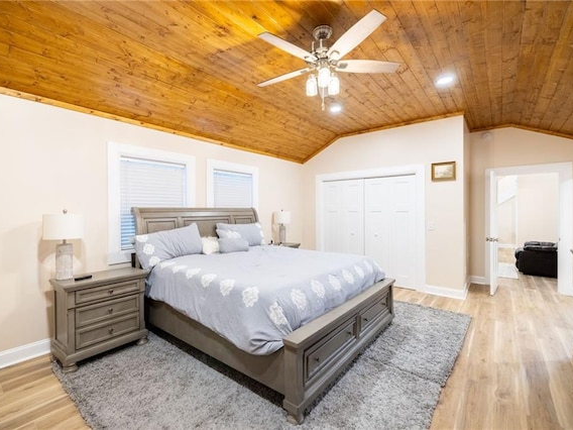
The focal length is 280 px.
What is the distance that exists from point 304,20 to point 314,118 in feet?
7.87

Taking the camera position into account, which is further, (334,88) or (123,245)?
(123,245)

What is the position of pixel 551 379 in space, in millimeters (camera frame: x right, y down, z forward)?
(2108, 1308, 2288)

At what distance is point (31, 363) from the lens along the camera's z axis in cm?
243

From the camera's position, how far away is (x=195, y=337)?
248 cm

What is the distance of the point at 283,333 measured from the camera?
185 centimetres

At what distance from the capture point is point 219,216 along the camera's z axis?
4229mm

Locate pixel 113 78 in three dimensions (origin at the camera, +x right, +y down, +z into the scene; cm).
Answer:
(-174, -137, 271)

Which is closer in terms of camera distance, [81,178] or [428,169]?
[81,178]

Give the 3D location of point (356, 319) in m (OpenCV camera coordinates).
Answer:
(0.62, 0.93, 2.50)

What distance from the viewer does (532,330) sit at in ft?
10.5

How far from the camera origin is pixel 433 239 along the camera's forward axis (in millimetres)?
4543

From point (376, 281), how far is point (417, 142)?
2724 millimetres

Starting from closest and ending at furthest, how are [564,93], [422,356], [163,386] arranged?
[163,386]
[422,356]
[564,93]

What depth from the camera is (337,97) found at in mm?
3724

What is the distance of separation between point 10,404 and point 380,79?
4433 mm

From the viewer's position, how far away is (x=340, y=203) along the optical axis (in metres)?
5.60

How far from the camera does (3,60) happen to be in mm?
2191

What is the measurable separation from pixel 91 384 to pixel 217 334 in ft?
3.45

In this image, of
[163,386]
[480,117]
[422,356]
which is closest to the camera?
[163,386]

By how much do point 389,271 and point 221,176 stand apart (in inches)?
133

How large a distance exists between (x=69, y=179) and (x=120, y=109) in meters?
0.97

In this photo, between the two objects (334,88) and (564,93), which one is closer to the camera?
(334,88)
